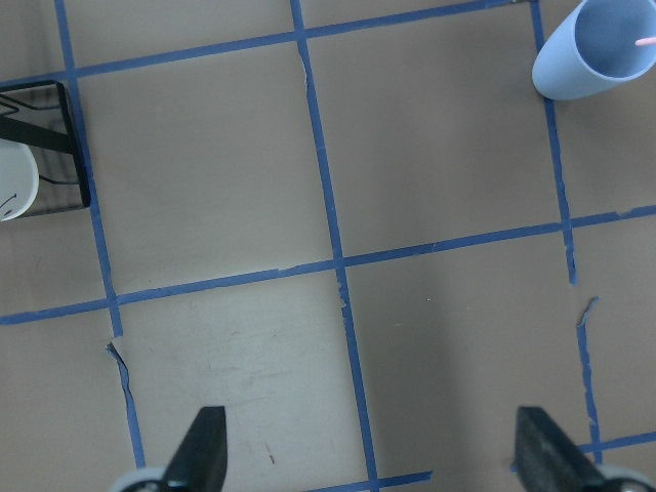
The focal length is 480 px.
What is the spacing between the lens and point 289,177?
483 mm

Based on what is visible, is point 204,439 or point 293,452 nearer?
point 204,439

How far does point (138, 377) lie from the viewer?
0.498m

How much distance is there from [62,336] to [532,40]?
0.562 meters

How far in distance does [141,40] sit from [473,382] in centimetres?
48.1

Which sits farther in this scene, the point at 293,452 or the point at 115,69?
the point at 293,452

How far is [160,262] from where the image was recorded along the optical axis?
48.8cm

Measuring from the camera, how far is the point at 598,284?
494mm

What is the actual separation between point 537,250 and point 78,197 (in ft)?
1.532

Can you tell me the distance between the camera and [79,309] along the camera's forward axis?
0.490 m

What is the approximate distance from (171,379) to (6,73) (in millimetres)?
347

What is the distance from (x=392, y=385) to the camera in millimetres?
502

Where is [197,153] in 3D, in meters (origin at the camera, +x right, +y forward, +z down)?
(-0.140, 0.480, -0.092)

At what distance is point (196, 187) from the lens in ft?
1.583

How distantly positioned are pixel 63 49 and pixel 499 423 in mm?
583

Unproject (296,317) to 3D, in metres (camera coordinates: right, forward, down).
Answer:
(-0.042, 0.495, 0.074)

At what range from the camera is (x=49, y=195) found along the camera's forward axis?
47.8 cm

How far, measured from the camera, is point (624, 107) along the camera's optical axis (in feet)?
1.571

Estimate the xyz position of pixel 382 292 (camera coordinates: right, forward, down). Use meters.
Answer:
(0.047, 0.494, 0.048)

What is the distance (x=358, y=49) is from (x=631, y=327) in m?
0.400
